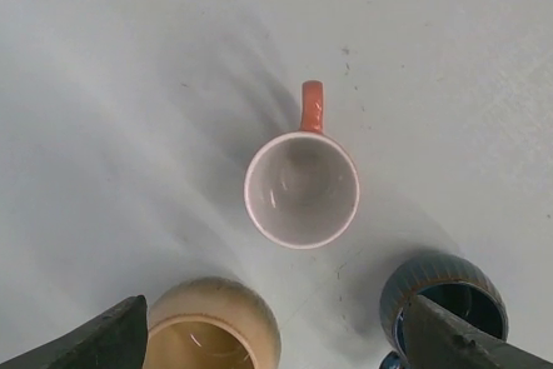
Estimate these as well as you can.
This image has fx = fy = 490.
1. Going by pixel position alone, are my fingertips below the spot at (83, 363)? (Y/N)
N.
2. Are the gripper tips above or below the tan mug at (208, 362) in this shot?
Above.
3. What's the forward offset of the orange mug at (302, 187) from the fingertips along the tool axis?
18.8 cm.
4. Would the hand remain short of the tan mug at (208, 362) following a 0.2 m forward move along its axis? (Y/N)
N.
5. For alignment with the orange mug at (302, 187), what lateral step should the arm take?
Right: 1.9 cm.
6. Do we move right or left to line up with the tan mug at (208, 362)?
Left.
